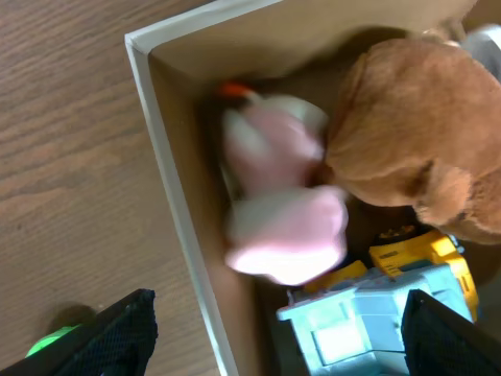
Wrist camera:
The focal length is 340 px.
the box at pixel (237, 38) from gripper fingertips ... 12 cm.
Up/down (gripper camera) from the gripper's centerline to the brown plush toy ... Up.
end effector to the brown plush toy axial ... 6 cm.
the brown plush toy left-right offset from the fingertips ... Right 7 cm.
